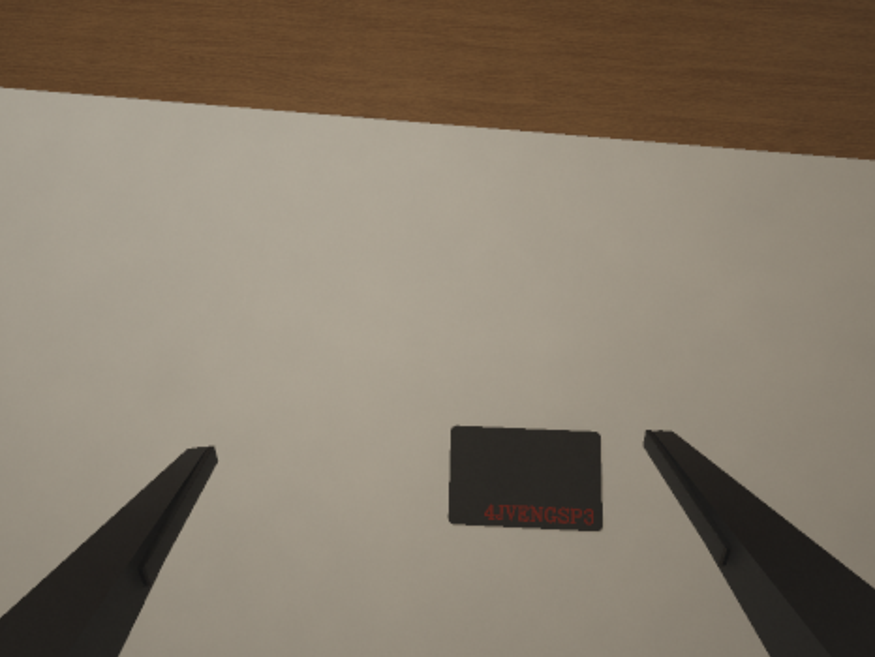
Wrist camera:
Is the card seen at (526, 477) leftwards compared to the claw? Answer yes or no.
no
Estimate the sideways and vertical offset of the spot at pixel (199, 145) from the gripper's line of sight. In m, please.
left 0.146, up 0.046
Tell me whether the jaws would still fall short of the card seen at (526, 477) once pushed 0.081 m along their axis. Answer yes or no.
yes
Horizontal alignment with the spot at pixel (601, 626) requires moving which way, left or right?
right
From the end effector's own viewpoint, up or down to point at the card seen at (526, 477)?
down
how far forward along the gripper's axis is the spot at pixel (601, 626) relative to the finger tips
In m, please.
0.079
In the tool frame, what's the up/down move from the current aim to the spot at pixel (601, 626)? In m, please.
down 0.187
